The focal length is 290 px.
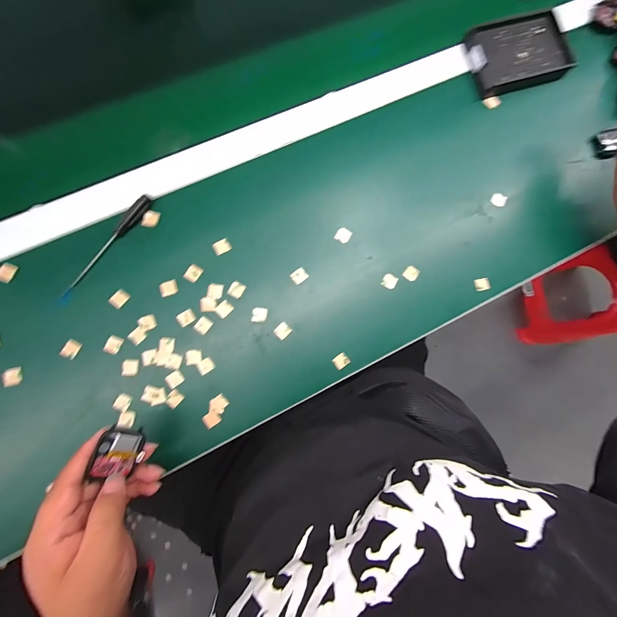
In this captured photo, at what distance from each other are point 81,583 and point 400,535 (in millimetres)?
234

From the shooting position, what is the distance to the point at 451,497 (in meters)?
0.23

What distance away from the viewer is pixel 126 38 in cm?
73.7

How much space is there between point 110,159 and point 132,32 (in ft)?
1.11

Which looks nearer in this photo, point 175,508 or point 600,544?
point 600,544

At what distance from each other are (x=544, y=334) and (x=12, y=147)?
5.398 ft

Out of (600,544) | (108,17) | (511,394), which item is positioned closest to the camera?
(600,544)

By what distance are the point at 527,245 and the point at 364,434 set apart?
39.0 centimetres

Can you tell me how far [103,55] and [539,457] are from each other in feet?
6.43

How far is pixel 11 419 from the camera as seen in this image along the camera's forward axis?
330 mm

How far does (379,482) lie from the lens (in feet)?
0.93

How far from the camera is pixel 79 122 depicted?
26.73 inches

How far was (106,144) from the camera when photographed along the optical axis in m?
0.73

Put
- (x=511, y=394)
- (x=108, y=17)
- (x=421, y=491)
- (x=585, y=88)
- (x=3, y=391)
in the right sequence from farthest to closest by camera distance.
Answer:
(x=511, y=394) → (x=108, y=17) → (x=585, y=88) → (x=3, y=391) → (x=421, y=491)

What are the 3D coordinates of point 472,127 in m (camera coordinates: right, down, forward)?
(0.244, -0.269, 0.436)

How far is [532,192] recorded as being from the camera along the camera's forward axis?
450mm

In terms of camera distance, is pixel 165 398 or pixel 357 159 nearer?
pixel 165 398

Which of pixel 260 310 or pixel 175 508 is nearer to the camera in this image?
pixel 260 310

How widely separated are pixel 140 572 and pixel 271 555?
124mm

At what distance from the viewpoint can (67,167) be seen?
0.67 meters

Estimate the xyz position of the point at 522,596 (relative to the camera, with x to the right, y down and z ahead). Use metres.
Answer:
(0.120, 0.162, 0.164)

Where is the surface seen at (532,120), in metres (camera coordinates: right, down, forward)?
(0.332, -0.278, 0.433)

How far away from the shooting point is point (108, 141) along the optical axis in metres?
0.73
